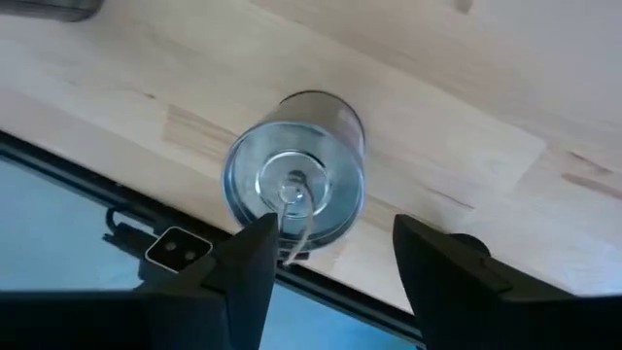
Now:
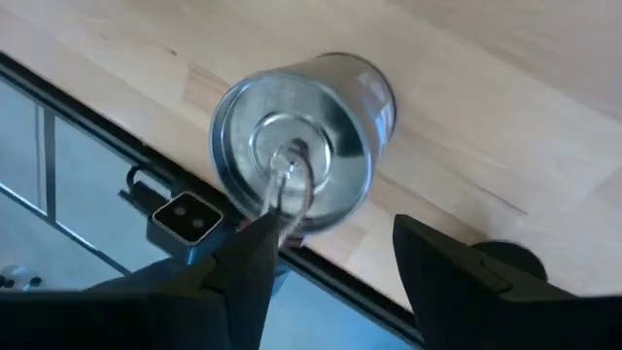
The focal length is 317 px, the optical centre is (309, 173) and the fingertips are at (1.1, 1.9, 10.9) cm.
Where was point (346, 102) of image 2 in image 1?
[338, 138]
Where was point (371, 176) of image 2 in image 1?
[364, 193]
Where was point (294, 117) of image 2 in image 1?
[295, 153]
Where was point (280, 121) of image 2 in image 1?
[283, 157]
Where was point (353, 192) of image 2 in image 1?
[349, 208]
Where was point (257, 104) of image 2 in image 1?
[261, 146]
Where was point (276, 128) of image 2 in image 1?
[280, 164]
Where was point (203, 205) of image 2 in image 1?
[193, 237]
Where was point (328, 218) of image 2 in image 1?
[329, 234]
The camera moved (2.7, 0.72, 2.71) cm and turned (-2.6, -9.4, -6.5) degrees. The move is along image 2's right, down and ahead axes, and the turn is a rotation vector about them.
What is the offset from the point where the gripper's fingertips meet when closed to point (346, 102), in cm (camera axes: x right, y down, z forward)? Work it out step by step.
Same point in image 1: (338, 138)
Lens distortion: small
Corrected for the turn = (338, 138) rotated by (2.6, 9.4, 6.5) degrees = (397, 129)
Disparity in x = 397 - 346 = 51 px
Pixels from centre = 397 - 309 = 88 px
Depth = (focal length · move right - pixels from centre · move ahead) / disparity = (317 · 2.7 - 88 · 2.71) / 51 = (855.9 - 238.48) / 51 = 617.42 / 51 = 12.1 cm
Right of the camera = (x - centre x) · depth / focal length = (346 - 309) · 12.1 / 317 = 1.4 cm
Down from the camera = (y - centre y) · depth / focal length = (102 - 173) · 12.1 / 317 = -2.7 cm
From the fingertips = (right, down, depth) - fingertips = (1.4, -2.7, 12.1) - (1.1, 1.9, 10.9) = (0.3, -4.6, 1.2) cm
Is that point where the fingertips would close? no
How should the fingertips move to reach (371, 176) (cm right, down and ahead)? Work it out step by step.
Same point in image 1: (364, 193)
Lens distortion: small
Corrected for the turn = (364, 193) rotated by (2.6, 9.4, 6.5) degrees = (417, 189)
Disparity in x = 417 - 371 = 46 px
Pixels from centre = 417 - 309 = 108 px
Depth = (focal length · move right - pixels from centre · move ahead) / disparity = (317 · 2.7 - 108 · 2.71) / 46 = (855.9 - 292.68) / 46 = 563.22 / 46 = 12.2 cm
Right of the camera = (x - centre x) · depth / focal length = (371 - 309) · 12.2 / 317 = 2.4 cm
Down from the camera = (y - centre y) · depth / focal length = (176 - 173) · 12.2 / 317 = 0.1 cm
From the fingertips = (right, down, depth) - fingertips = (2.4, 0.1, 12.2) - (1.1, 1.9, 10.9) = (1.3, -1.8, 1.3) cm
Is that point where the fingertips would close? no
